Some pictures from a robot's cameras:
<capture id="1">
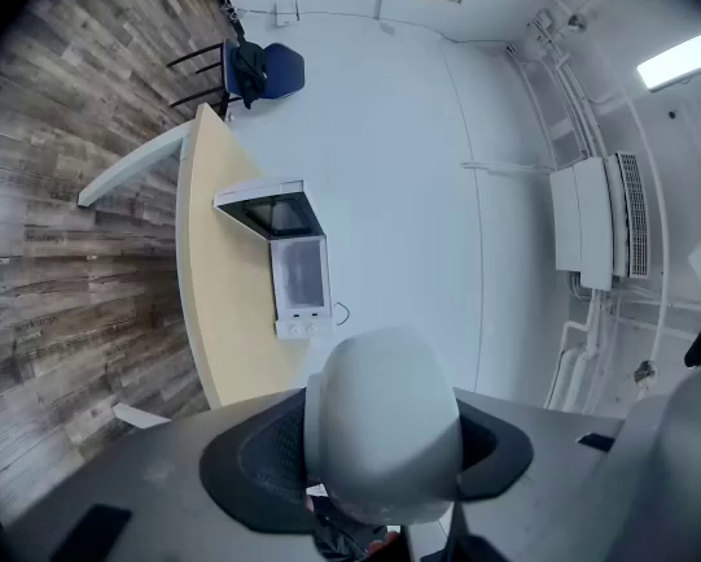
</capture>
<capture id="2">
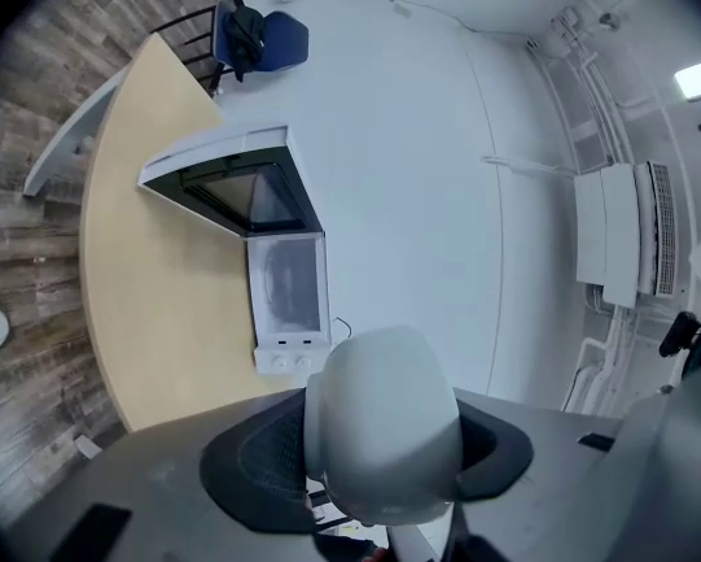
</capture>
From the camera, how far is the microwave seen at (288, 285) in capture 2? ~0.55 metres.
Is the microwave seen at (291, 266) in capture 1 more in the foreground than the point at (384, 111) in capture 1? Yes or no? Yes.
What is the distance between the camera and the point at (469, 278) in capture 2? ~1.11 metres.
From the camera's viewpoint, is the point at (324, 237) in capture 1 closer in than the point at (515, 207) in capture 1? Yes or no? Yes.
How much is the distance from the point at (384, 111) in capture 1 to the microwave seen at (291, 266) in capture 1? ~1.36 metres.
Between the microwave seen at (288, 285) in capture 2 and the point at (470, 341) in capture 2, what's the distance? ~1.23 metres.
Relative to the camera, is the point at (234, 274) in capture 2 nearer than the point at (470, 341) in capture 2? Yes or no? Yes.
